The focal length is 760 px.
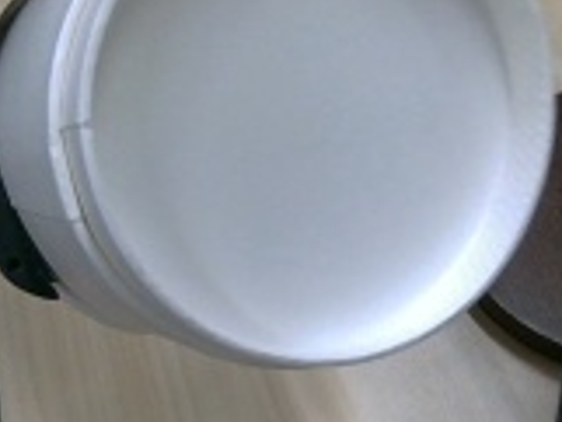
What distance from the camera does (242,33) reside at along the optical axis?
0.094 m

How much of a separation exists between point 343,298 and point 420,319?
0.011 meters

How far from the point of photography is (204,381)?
23.6 cm

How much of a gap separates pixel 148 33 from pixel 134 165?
1.5cm

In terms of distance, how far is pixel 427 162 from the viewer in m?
0.105

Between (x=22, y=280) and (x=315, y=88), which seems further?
(x=22, y=280)

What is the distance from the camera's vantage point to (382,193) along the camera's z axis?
10.3 centimetres

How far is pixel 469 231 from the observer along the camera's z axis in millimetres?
107

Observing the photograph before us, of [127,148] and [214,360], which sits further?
[214,360]

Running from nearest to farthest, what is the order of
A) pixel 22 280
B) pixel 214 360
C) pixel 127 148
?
pixel 127 148, pixel 22 280, pixel 214 360

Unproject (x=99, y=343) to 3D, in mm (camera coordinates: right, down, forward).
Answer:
(-62, 45, 249)

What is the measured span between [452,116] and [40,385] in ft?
0.606

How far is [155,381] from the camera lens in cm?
23.8

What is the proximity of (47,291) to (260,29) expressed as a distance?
8.4cm

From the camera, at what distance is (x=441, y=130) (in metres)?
0.105

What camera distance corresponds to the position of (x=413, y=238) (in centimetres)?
10.5

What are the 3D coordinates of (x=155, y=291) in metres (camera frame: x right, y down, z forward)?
(-0.015, 0.010, 0.090)

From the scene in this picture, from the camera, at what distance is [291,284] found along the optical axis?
9.9cm

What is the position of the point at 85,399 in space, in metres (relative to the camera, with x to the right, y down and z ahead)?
(-0.064, 0.061, 0.237)

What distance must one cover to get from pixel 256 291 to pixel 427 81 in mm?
35

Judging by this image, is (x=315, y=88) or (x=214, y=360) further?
(x=214, y=360)

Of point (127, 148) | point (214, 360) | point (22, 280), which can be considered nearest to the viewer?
point (127, 148)
